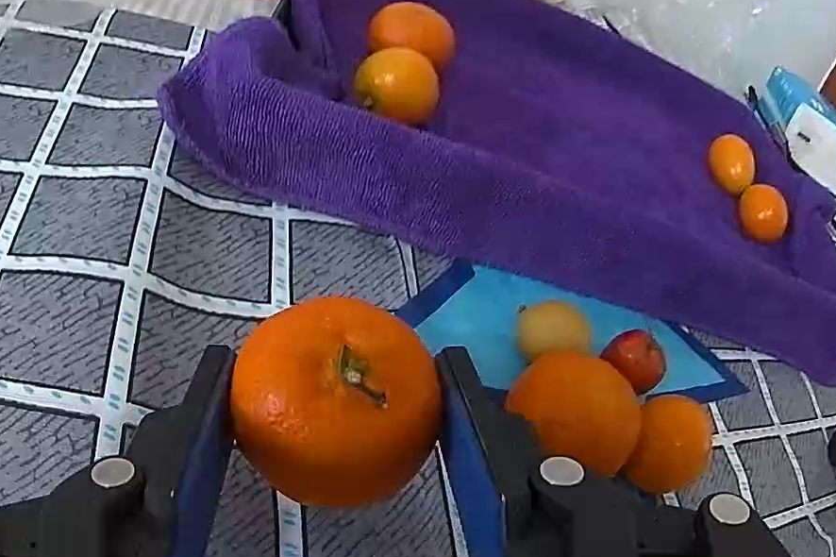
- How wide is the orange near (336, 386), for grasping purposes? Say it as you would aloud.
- thirty-eight millimetres
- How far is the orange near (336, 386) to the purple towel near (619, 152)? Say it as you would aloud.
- two hundred fifty-three millimetres
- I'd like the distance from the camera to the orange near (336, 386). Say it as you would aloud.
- ninety-six millimetres
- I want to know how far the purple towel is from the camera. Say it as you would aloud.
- two hundred eighty-six millimetres
